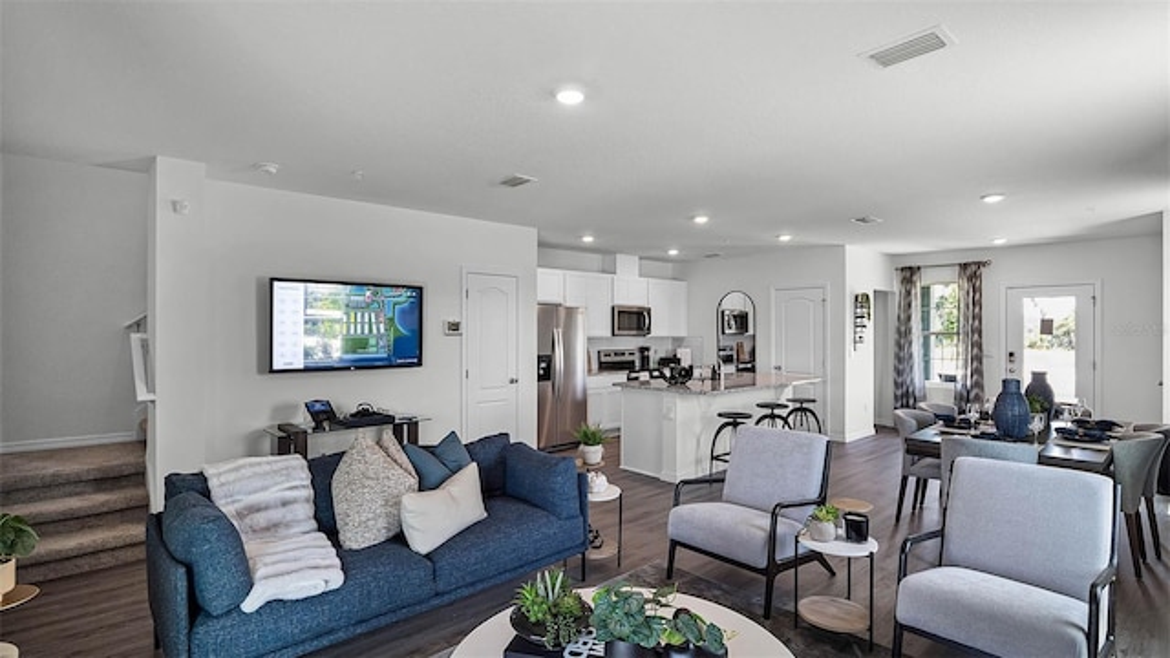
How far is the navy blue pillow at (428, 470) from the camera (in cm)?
330.1
